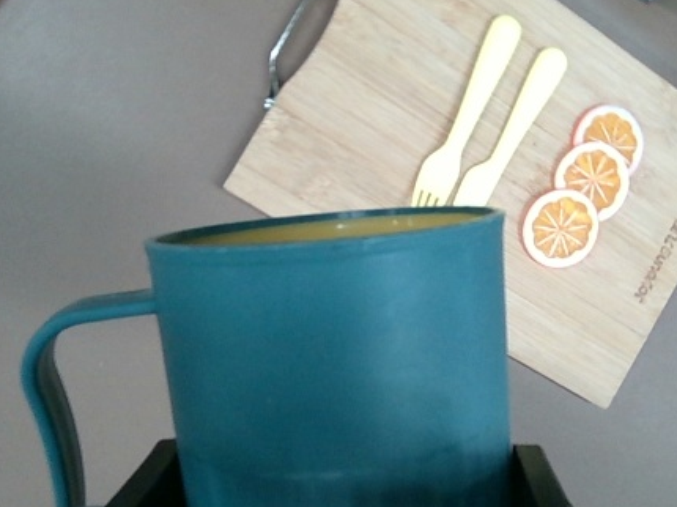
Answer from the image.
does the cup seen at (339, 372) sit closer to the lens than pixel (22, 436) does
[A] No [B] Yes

B

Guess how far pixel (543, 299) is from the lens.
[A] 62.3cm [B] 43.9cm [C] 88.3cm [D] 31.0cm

B

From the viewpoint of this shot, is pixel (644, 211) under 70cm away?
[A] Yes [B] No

A

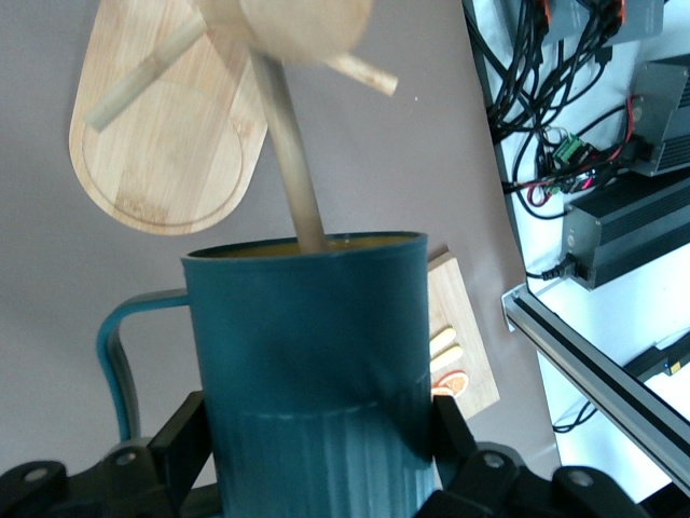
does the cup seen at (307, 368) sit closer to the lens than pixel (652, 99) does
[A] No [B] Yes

B

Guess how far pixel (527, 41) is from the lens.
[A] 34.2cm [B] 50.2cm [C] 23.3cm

A

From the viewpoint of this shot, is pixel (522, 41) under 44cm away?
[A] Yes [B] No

A

